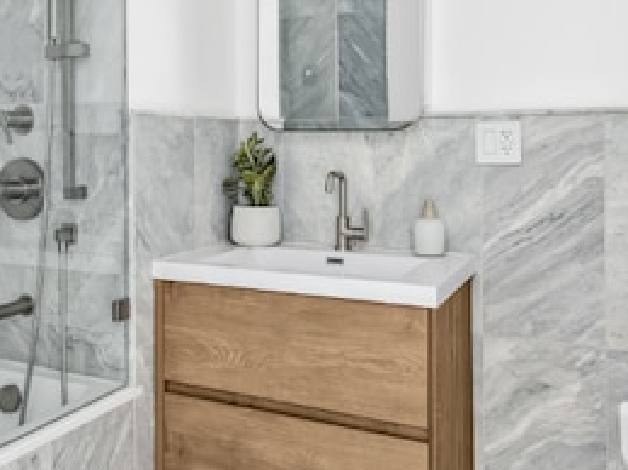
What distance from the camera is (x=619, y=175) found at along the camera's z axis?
6.47 ft

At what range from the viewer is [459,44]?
2103 mm

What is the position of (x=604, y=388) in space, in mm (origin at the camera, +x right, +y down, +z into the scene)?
(739, 388, 2028)

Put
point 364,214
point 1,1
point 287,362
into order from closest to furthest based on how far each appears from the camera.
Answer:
1. point 1,1
2. point 287,362
3. point 364,214

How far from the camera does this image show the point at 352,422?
5.78ft

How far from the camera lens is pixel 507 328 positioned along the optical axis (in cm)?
209

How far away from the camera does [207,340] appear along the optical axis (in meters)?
1.89

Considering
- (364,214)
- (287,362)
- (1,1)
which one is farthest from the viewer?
(364,214)

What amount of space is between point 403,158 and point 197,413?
36.7 inches

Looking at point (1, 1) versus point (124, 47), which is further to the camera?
point (124, 47)

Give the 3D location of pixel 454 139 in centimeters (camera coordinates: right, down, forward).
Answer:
(39, -28, 212)

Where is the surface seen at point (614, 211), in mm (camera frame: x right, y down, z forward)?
(764, -69, 1982)

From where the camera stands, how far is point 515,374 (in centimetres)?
210

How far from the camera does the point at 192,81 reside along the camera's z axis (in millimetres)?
2092

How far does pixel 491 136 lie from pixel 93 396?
127cm

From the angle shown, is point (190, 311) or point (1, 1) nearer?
point (1, 1)

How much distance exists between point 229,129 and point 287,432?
966 mm

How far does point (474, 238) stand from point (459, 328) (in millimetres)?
280

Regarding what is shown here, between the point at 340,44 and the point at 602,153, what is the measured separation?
31.3 inches

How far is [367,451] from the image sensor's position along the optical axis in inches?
69.0

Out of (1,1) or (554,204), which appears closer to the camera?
(1,1)

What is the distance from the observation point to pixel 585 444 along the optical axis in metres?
2.06

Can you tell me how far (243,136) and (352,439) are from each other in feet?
3.42
